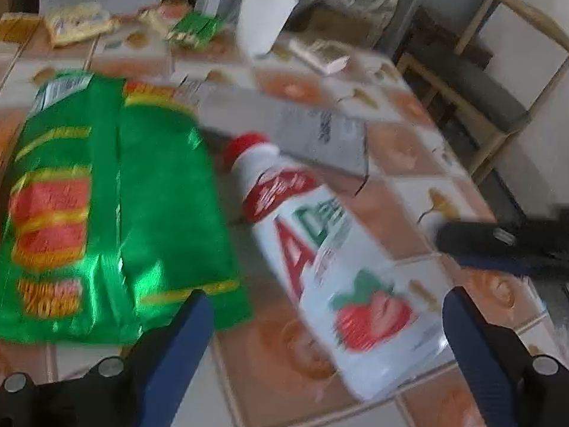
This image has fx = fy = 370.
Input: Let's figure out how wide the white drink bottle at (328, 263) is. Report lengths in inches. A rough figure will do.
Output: The white drink bottle at (328, 263): about 2 inches.
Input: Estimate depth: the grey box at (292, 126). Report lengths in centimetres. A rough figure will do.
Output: Looks like 32 centimetres.
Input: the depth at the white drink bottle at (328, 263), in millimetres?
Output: Close to 195 millimetres.
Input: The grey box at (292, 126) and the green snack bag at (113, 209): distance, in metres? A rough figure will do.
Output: Just about 0.18 metres.
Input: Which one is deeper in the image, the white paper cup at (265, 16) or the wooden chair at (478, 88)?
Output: The wooden chair is the more distant one.
